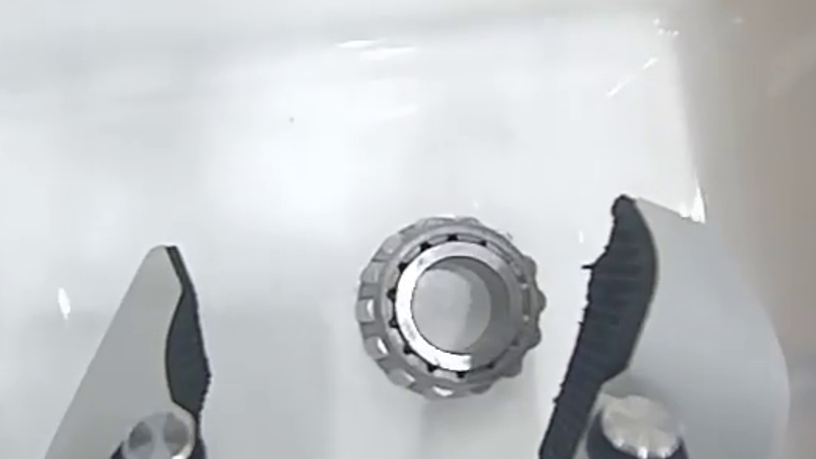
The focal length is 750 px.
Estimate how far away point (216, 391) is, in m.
0.160
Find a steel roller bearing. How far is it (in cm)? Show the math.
Location: (447, 309)
Edge pixels: (356, 307), (543, 307)
Size in pixels = 543 - 356 = 187 px
Real size ≈ 4.0 cm
Depth = focal length · real size / size in pixels = 750 · 4.0 / 187 = 16.0 cm
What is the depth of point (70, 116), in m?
0.164
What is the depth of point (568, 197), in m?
0.166
